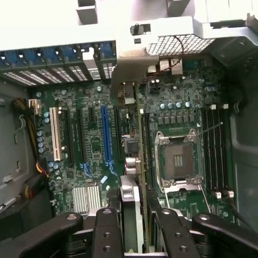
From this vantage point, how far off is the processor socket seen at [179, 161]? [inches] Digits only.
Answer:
14.0
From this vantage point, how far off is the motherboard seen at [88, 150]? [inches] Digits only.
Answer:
13.7
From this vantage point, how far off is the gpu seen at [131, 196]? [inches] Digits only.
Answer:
5.3
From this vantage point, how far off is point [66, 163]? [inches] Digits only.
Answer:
13.7
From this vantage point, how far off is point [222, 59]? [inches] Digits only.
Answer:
11.6
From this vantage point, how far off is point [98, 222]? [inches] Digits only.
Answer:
3.8
